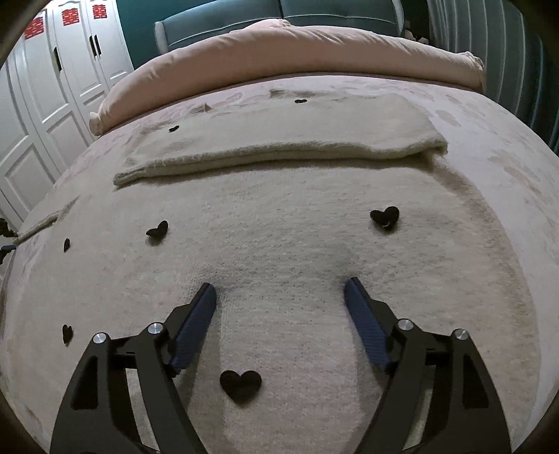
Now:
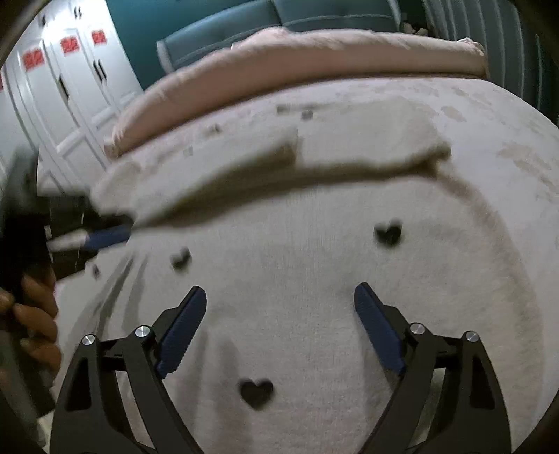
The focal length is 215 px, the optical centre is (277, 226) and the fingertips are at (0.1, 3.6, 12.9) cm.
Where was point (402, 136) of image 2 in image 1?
[398, 127]
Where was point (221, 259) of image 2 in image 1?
[203, 237]
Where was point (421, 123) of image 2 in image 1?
[418, 118]
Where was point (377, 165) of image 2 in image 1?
[373, 151]
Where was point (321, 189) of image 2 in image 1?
[314, 169]
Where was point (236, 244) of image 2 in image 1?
[220, 222]
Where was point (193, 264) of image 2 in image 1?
[171, 241]
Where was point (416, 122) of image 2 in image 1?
[413, 116]
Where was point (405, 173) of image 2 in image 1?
[400, 161]
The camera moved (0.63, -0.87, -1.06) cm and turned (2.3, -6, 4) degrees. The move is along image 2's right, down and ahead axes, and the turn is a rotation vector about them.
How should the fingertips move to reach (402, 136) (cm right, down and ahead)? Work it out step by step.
Match in image 1: (398, 127)
Lens distortion: significant, but it mostly cancels in the depth
With the camera's turn undone = (398, 127) rotated by (-2.3, 6, -4) degrees = (419, 122)
Shift in x = 419 - 402 = 17 px
Pixels from centre = 419 - 277 = 142 px
Depth = (focal length * move right - pixels from centre * move ahead) / shift = (215 * 0.63 - 142 * (-1.06)) / 17 = (135.45 - (-150.52)) / 17 = 285.97 / 17 = 16.8 cm
Right of the camera ~ 12.1 cm
Down from the camera ~ -8.8 cm
From the fingertips = (right, down, depth) - fingertips = (12.1, -8.8, 16.8) - (0.1, 3.6, 12.9) = (12.0, -12.4, 3.9) cm
Between the fingers? no
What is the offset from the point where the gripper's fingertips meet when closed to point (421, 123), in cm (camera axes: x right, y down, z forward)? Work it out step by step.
Match in image 1: (418, 118)
Lens distortion: too large to triangulate
Depth ~ 17.6 cm
Right of the camera ~ 15.9 cm
Down from the camera ~ -11.4 cm
From the fingertips = (right, down, depth) - fingertips = (15.9, -11.4, 17.6) - (0.1, 3.6, 12.9) = (15.8, -15.0, 4.7) cm
Between the fingers? no
